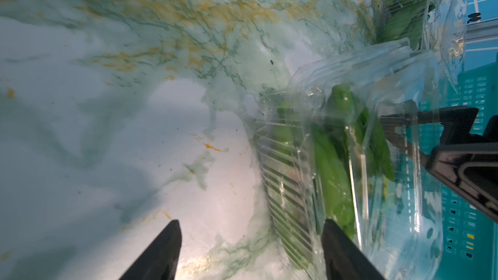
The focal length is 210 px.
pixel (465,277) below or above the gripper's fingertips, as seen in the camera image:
below
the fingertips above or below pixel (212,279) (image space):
above
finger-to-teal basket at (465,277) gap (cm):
28.3
